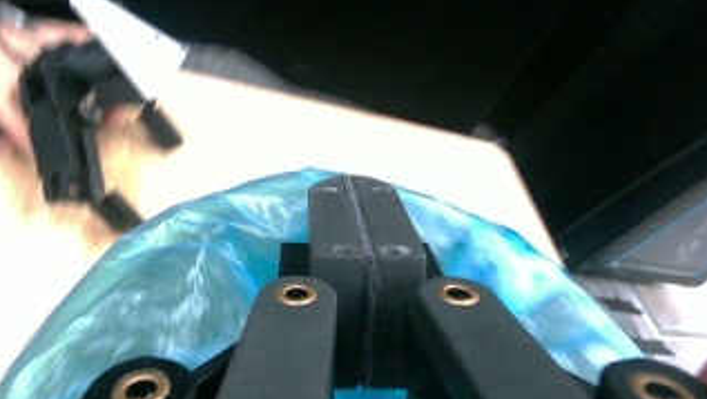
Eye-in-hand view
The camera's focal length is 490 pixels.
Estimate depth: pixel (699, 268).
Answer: 174.7 cm or so.
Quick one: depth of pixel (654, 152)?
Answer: Roughly 131.0 cm from the viewpoint.
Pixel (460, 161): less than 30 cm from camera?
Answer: no
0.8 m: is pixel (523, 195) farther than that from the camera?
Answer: no
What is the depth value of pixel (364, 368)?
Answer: It's about 8.9 cm away.
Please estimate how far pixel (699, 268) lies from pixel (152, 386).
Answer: They're about 207.3 cm apart.
